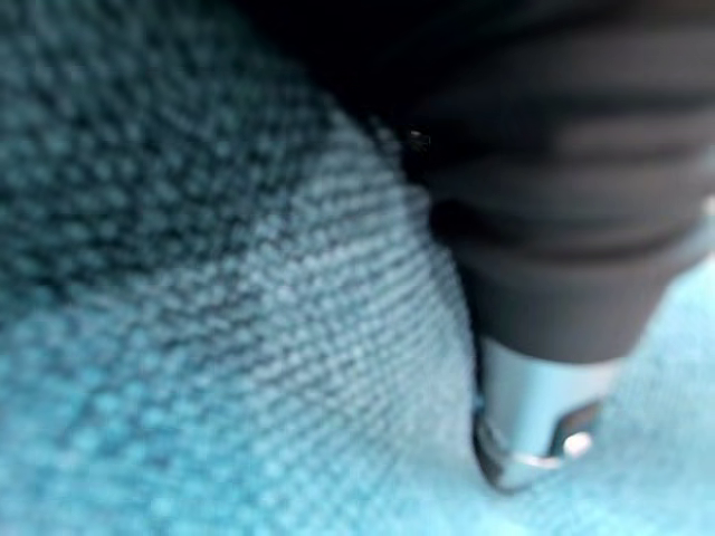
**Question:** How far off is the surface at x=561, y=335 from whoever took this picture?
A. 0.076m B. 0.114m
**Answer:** A

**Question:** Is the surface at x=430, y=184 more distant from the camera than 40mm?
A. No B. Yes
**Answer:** B

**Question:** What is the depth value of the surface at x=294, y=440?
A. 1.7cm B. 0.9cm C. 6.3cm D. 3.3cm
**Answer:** C

